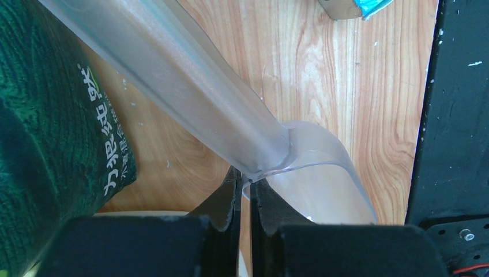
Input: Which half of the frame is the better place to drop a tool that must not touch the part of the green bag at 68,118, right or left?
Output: Right
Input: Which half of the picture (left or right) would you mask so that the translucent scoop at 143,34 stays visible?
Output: Right
